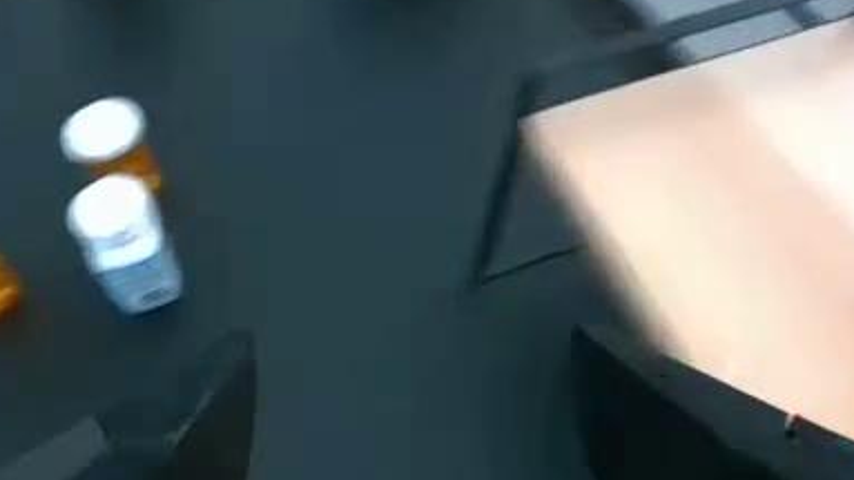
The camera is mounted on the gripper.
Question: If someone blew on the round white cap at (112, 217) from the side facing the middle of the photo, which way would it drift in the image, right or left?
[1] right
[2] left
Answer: [2] left

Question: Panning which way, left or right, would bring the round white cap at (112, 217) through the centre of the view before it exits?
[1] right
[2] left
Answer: [2] left

